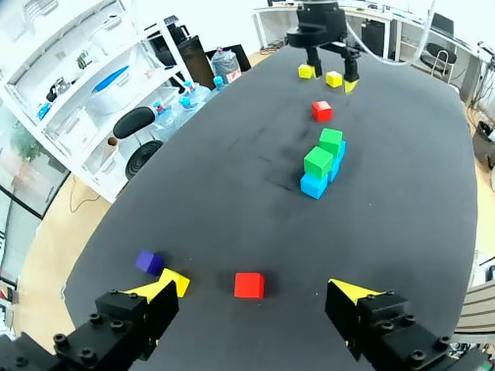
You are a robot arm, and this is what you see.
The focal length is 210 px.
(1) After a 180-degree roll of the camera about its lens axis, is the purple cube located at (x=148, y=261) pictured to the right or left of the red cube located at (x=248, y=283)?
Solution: Right.
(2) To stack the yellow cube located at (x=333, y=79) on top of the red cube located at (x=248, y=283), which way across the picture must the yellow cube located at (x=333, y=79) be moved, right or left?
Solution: Left.
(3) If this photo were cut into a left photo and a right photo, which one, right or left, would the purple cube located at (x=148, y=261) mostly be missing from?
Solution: Right.
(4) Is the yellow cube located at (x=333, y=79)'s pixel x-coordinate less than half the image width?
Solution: No.
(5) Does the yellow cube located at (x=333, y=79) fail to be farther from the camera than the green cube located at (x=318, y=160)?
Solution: No.
